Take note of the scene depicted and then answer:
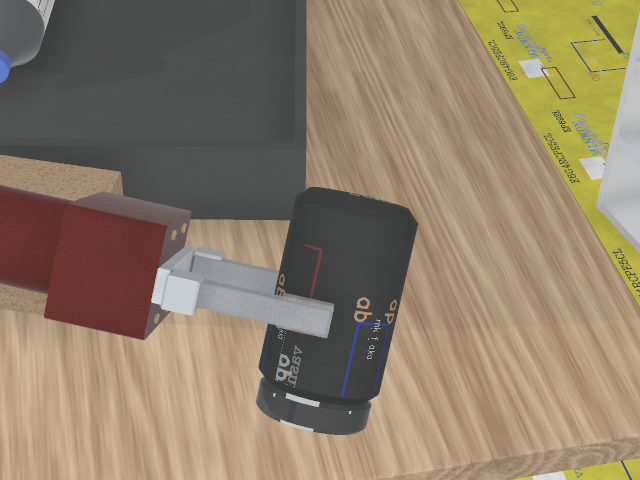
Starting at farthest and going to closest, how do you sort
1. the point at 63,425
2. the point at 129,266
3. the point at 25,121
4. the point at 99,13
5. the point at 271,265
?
the point at 99,13
the point at 25,121
the point at 271,265
the point at 63,425
the point at 129,266

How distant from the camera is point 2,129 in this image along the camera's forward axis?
1086 millimetres

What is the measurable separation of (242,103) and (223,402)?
36.5cm

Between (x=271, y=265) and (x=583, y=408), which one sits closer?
(x=583, y=408)

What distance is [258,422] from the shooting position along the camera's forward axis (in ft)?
2.756

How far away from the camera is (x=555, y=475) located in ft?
5.773

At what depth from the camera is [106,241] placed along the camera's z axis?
556 millimetres

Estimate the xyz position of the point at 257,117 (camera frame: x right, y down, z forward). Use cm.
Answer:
(-5.8, -11.3, 110.9)

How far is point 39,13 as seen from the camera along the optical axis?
1.146m

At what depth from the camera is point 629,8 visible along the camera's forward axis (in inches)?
109.12

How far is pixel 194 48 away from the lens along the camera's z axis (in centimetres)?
119.4

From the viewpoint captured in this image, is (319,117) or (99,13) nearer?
(319,117)

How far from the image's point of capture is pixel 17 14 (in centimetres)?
111.9

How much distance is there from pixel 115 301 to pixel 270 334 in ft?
0.260

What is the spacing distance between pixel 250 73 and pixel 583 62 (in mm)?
1583

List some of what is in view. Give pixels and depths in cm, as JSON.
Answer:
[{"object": "jar", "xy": [364, 294], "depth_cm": 57.0}]

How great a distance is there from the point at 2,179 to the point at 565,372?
1.476 feet

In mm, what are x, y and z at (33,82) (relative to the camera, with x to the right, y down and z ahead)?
(-273, -150, 1143)
